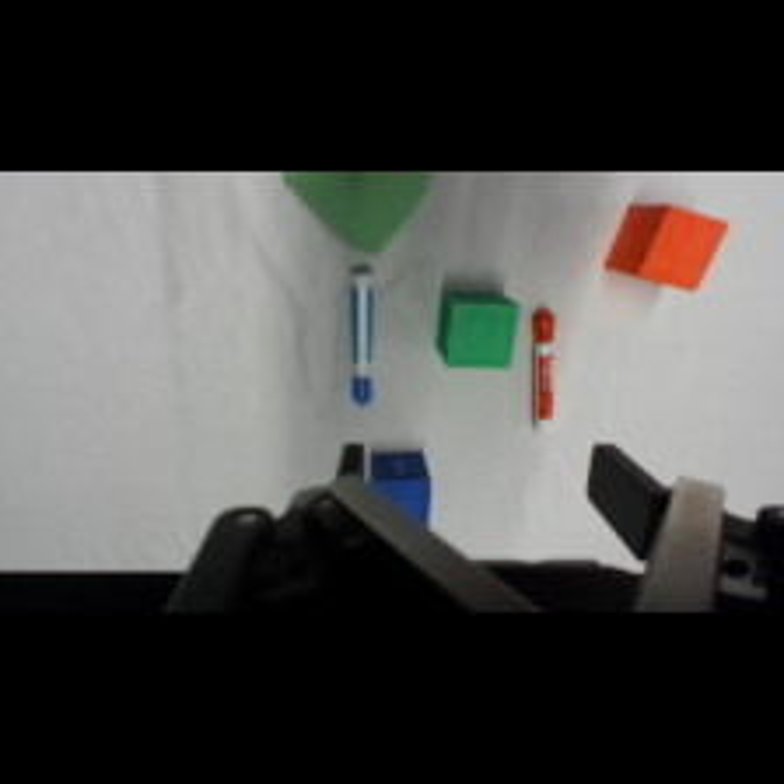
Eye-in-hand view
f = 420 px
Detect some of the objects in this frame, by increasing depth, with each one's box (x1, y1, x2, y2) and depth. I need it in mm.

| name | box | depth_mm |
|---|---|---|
| light green block | [284, 172, 430, 252] | 317 |
| orange cube | [606, 206, 728, 290] | 328 |
| green cube | [438, 290, 522, 368] | 345 |
| blue marker | [350, 270, 374, 406] | 364 |
| red marker | [532, 308, 556, 430] | 386 |
| blue cube | [371, 452, 430, 528] | 392 |

